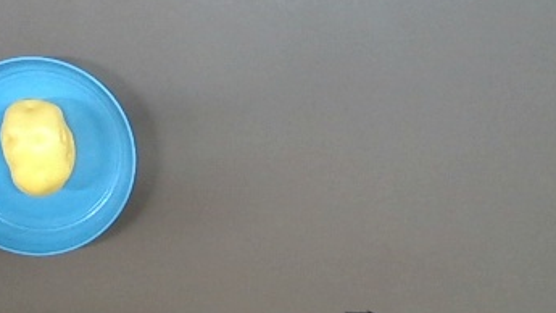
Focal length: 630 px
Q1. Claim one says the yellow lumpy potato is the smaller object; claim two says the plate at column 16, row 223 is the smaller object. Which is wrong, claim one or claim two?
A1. claim two

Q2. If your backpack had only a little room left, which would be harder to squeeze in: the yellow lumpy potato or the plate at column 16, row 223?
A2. the plate

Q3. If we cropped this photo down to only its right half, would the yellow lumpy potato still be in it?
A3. no

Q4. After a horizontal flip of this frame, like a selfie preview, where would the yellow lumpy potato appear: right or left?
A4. right

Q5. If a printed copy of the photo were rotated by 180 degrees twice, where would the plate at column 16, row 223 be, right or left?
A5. left

